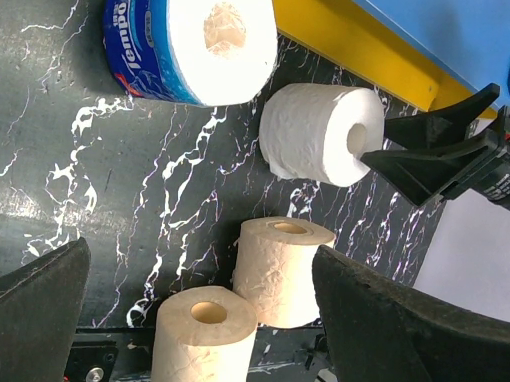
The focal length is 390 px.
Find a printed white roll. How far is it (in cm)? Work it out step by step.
Position in the image: (317, 130)
Endpoints: (260, 128), (382, 140)
Size in the image = √((382 − 260)² + (140 − 128)²) = 123 px
True size ≈ 14.1 cm
Depth = focal length × true size ÷ size in the image = 390 × 14.1 ÷ 123 = 44.7 cm
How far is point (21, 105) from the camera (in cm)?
31.7
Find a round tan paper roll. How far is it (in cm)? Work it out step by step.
Position in the image: (206, 325)
Endpoints: (154, 349), (249, 359)
Size in the image = √((249 − 154)² + (359 − 349)²) = 96 px
True size ≈ 10.3 cm
Depth = focal length × true size ÷ size in the image = 390 × 10.3 ÷ 96 = 41.8 cm
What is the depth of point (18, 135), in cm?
32.2
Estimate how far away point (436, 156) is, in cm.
36.9
